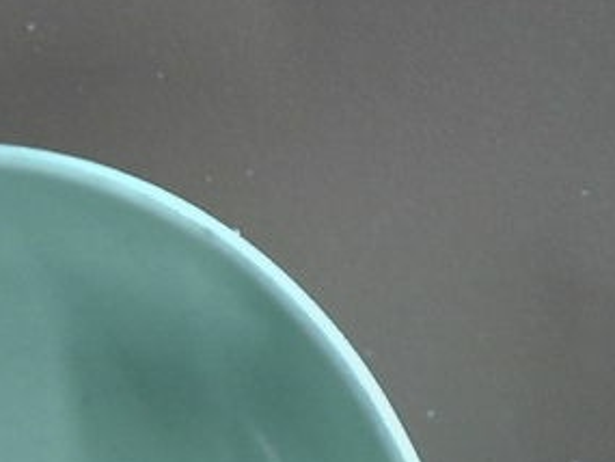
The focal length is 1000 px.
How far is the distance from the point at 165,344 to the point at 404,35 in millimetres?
69

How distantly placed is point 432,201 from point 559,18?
0.128 ft

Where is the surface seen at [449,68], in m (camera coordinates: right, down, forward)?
(0.025, -0.029, 0.175)

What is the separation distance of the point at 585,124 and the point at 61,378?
0.102 meters

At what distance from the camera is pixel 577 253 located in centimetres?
16.9

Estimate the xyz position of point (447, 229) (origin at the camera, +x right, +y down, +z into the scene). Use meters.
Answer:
(0.025, 0.000, 0.174)

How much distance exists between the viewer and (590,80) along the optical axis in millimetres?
169

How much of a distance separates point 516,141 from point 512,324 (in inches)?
1.25

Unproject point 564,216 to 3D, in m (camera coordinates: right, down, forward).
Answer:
(0.044, -0.002, 0.170)

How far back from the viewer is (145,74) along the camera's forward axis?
18.7 centimetres

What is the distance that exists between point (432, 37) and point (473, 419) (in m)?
0.067

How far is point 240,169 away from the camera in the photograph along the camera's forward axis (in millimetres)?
183

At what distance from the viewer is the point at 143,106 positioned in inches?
7.37

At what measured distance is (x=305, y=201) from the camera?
0.180 metres

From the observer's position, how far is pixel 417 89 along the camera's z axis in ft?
0.578

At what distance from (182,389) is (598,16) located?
9.8cm

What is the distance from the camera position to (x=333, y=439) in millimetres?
173

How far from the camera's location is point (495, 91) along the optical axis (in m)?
0.173
